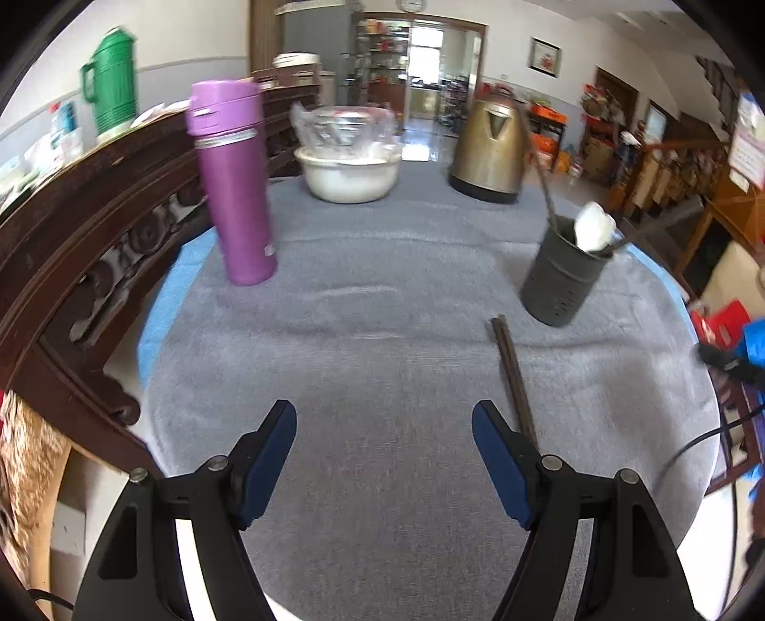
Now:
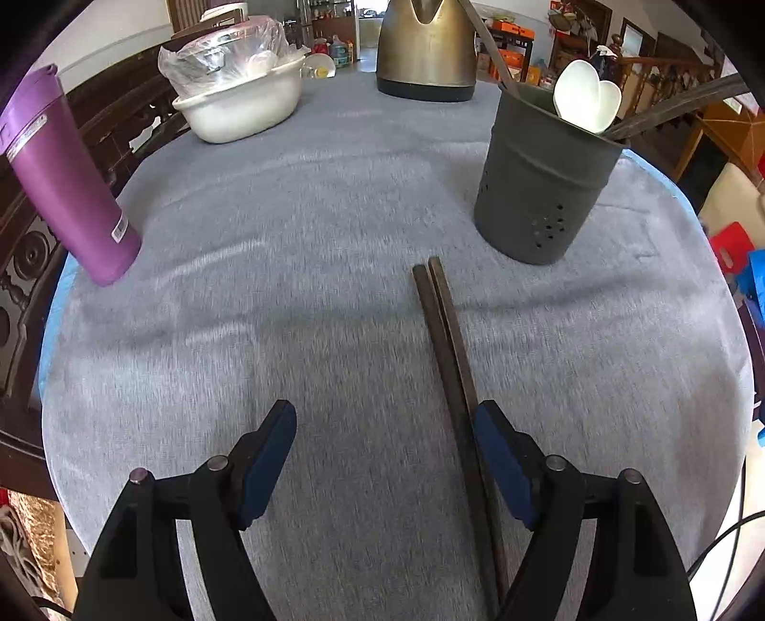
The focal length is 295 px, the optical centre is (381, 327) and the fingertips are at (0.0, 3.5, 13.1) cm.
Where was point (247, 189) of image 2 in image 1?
[371, 250]
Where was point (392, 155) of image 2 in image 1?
[469, 247]
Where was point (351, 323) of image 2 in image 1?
[459, 342]
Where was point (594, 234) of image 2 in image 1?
[592, 311]
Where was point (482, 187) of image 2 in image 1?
[529, 278]
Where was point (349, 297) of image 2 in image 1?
[454, 330]
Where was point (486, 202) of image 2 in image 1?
[529, 287]
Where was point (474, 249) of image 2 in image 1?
[520, 315]
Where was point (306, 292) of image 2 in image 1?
[429, 323]
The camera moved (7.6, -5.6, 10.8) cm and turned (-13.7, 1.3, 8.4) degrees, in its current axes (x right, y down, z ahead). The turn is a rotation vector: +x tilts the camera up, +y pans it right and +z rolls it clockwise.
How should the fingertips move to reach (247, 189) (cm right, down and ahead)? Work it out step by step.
Match in image 1: (371, 250)
Lens distortion: too large to triangulate
Depth ≈ 21.6 cm
Right of the camera ≈ -11.7 cm
Down from the camera ≈ -12.0 cm
Offset = (right, down, depth) − fingertips = (-11.7, -12.0, 21.6) − (0.0, 3.5, 13.1) = (-11.7, -15.5, 8.5) cm
If I closed now, would that point be between the fingertips? no
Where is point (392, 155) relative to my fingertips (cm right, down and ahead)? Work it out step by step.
Match in image 1: (469, 247)
Lens distortion: too large to triangulate
Depth ≈ 23.4 cm
Right of the camera ≈ 1.0 cm
Down from the camera ≈ -15.6 cm
Offset = (right, down, depth) − fingertips = (1.0, -15.6, 23.4) − (0.0, 3.5, 13.1) = (1.0, -19.1, 10.3) cm
If I closed now, would that point be between the fingertips? no
